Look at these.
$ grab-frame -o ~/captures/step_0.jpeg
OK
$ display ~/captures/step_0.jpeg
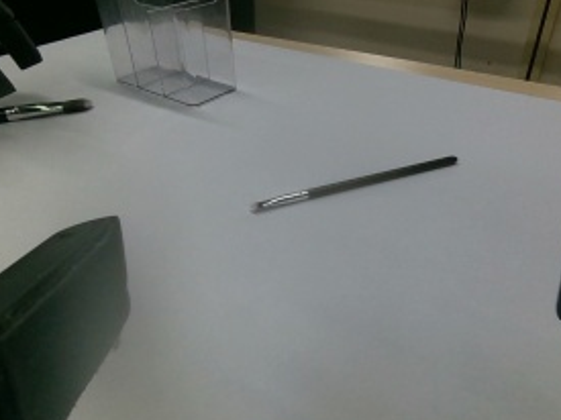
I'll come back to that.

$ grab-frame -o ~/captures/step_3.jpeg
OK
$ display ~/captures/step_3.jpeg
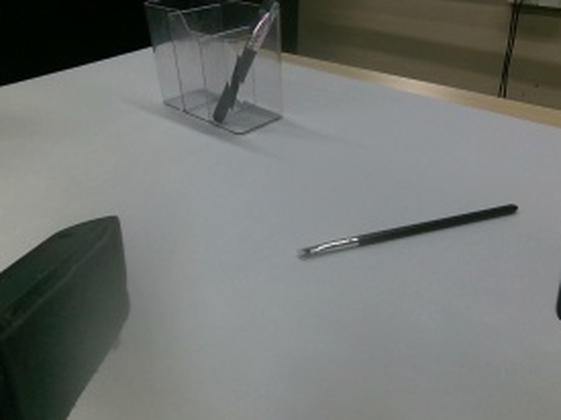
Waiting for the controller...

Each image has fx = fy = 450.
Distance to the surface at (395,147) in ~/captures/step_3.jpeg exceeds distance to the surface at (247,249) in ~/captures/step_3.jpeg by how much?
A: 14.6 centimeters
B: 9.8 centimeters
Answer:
B
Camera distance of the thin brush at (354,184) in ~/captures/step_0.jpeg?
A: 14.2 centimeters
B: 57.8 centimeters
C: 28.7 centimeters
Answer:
C
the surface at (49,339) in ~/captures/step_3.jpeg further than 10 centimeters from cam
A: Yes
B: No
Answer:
B
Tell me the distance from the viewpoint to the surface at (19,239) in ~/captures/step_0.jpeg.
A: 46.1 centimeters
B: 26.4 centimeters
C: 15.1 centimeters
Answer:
B
